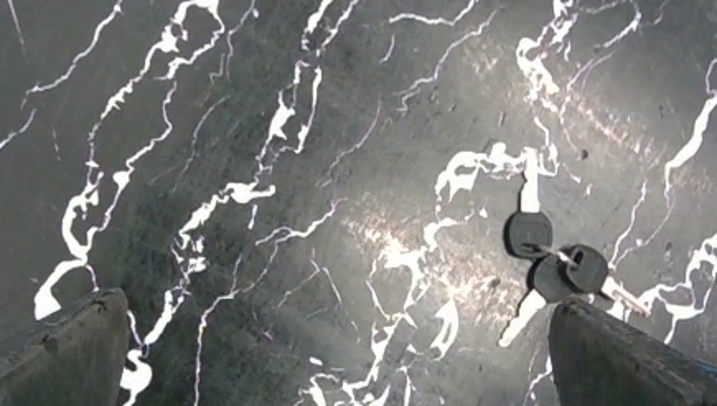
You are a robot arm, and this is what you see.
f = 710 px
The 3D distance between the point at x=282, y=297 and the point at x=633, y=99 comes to 8.1 in.
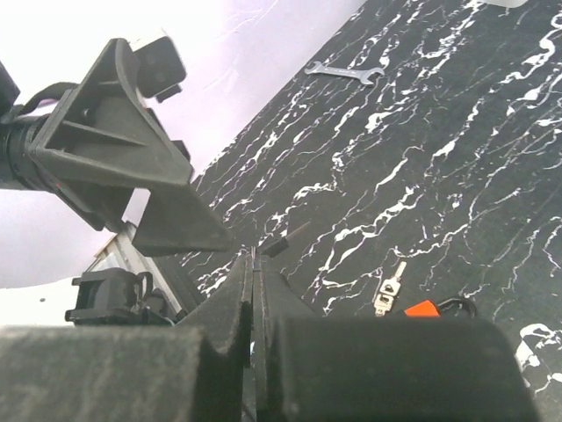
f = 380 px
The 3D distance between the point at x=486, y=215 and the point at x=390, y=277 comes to 4.5 in.
